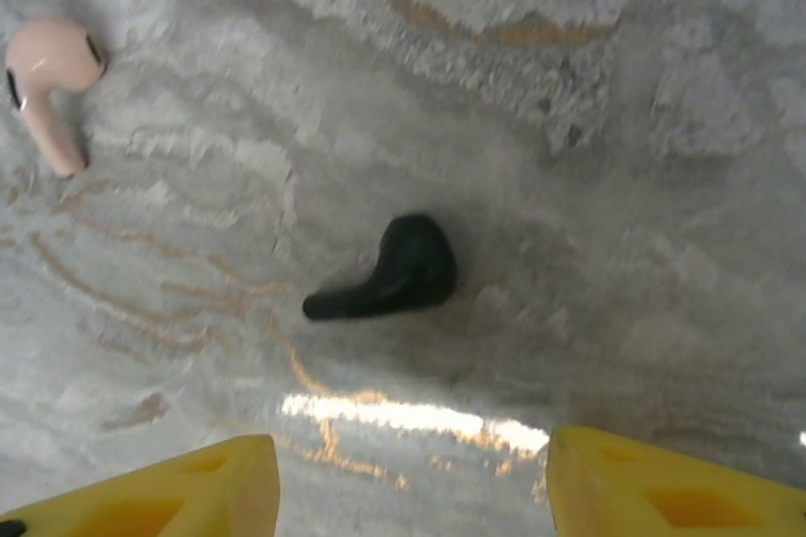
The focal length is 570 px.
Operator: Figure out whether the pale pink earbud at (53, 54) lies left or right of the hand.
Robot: Left.
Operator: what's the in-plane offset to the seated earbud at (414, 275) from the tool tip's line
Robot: Right by 0.0 cm / up by 2.7 cm.
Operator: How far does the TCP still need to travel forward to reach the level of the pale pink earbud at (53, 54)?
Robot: 4.7 cm.
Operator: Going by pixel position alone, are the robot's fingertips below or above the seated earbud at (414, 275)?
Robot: Below.
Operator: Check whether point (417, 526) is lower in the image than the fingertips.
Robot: Yes.
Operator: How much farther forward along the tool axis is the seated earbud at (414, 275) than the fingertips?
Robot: 1.4 cm.
